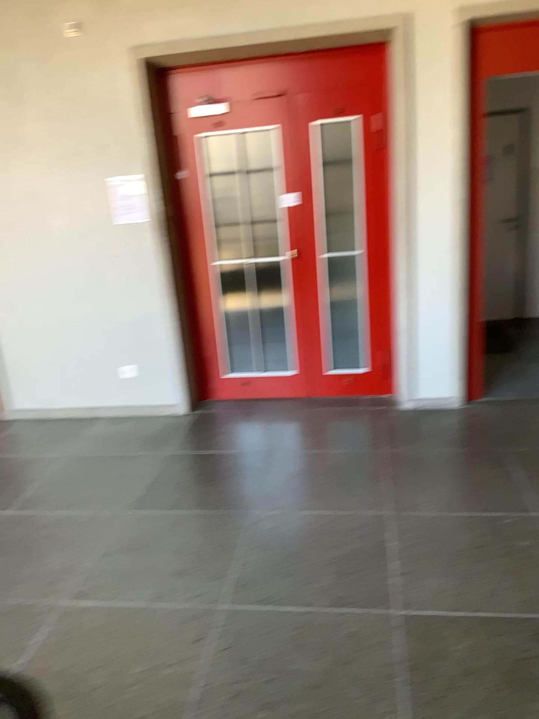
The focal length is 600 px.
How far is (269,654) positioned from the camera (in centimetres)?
211

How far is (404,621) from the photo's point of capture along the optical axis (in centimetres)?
221

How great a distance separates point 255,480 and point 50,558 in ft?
3.76

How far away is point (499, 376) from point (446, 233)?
1530mm

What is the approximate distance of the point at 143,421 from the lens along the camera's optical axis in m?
4.39

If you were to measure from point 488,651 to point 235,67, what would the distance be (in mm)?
3559

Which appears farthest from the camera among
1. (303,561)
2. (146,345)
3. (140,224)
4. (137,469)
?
(146,345)

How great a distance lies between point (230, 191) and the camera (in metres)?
4.17

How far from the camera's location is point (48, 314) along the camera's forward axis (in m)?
4.33

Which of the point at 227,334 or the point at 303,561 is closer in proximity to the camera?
the point at 303,561

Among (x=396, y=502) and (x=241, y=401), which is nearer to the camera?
(x=396, y=502)

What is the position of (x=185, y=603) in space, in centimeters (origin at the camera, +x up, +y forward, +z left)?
(-101, 240, 33)

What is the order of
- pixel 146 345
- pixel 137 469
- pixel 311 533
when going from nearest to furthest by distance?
1. pixel 311 533
2. pixel 137 469
3. pixel 146 345

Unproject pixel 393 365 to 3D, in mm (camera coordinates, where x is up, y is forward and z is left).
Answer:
(-94, 4133, -866)

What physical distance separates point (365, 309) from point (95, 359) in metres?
2.00

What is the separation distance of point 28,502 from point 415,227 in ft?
9.37

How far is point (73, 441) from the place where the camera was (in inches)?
163

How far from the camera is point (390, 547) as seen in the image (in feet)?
8.69

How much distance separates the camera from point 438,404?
164 inches

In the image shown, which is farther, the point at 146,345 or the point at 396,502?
the point at 146,345

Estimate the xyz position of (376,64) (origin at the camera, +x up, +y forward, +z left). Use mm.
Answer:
(1831, 3801, -689)

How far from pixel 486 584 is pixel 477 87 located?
2907 millimetres

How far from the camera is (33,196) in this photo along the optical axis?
4098 millimetres
